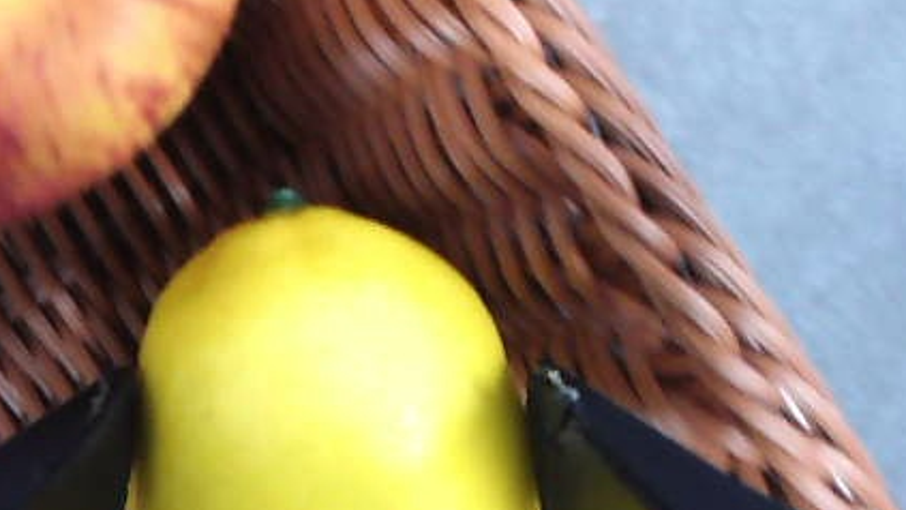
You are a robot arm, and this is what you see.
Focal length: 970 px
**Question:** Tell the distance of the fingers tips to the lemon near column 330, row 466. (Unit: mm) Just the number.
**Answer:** 25

